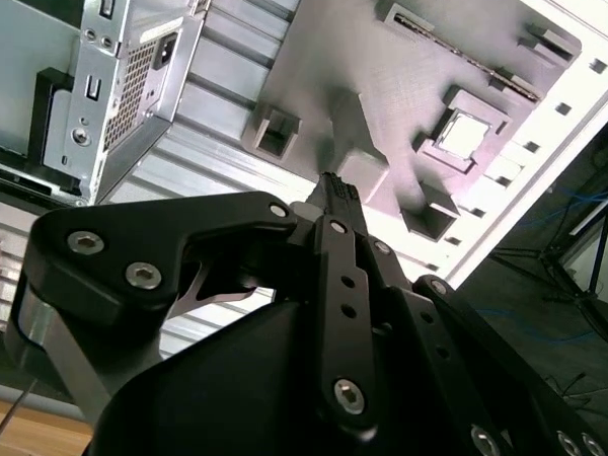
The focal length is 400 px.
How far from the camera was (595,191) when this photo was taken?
132.2cm

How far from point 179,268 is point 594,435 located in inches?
3.69

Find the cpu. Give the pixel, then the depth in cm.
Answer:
[466,136], 34.7 cm

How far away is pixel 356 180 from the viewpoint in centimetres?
23.2

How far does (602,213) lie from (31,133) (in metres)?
1.387

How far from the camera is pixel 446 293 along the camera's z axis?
0.120 metres

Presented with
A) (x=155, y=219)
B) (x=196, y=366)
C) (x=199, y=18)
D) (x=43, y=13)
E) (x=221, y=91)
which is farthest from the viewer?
(x=221, y=91)

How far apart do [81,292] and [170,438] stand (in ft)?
0.102

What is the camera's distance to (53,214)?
0.077 metres

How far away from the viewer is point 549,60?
30.9 centimetres

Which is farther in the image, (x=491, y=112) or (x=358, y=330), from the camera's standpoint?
(x=491, y=112)

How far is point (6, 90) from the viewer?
195 mm

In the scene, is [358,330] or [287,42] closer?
[358,330]

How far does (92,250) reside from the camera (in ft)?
0.244

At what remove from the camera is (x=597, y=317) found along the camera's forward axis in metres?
1.094

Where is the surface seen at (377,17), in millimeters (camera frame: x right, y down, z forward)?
(57, -164, 310)

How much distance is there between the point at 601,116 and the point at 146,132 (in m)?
0.396

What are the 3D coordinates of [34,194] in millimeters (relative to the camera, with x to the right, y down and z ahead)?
(-146, -18, 215)
